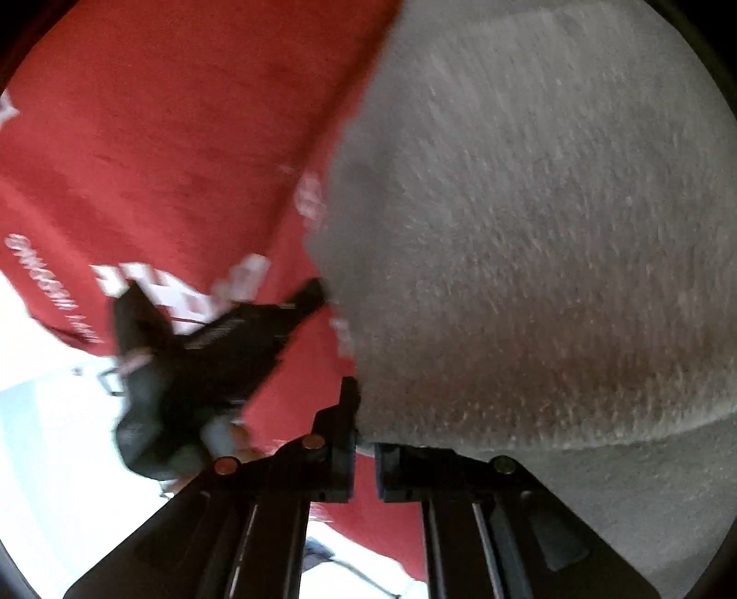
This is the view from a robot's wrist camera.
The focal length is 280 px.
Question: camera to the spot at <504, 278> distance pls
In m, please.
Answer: about 0.088 m

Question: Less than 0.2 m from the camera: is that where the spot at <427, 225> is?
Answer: yep

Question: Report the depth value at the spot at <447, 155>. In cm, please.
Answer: about 10.2 cm

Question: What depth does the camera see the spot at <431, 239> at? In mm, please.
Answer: about 113 mm

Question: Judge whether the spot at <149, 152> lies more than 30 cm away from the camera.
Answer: nope

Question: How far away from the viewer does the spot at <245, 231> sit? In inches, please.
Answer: about 12.0 in

